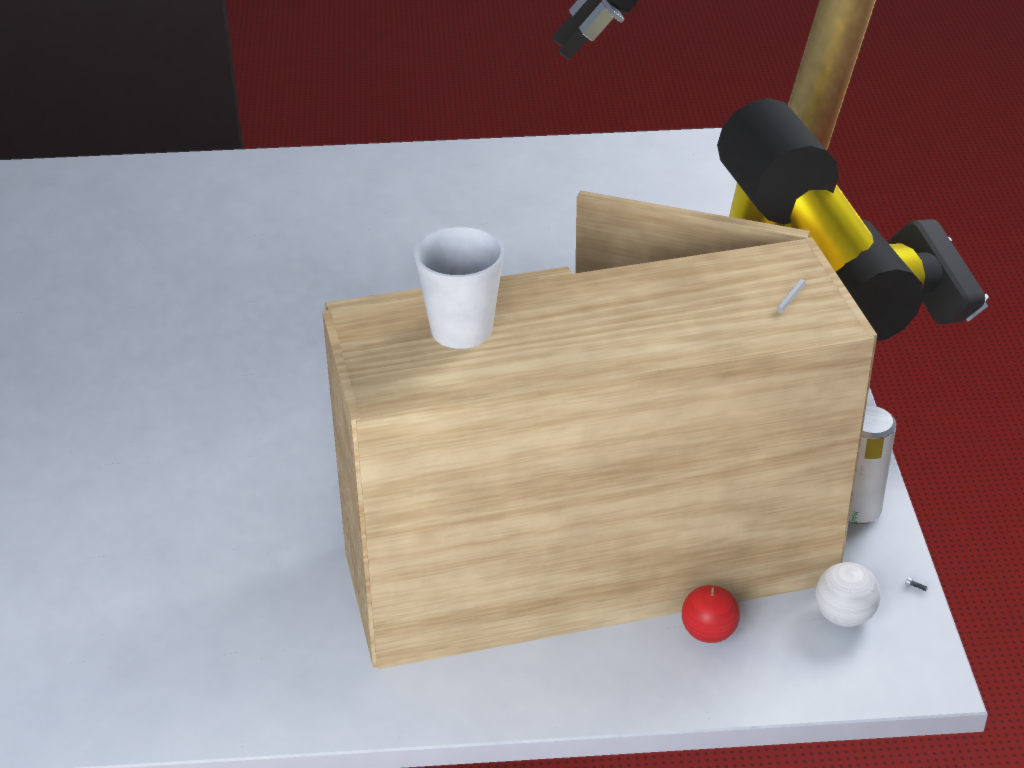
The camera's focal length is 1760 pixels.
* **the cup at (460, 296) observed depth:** 5.3 ft
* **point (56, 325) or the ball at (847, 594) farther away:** Point (56, 325)
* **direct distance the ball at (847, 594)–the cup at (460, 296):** 1.7 ft
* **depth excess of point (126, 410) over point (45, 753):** 1.3 ft
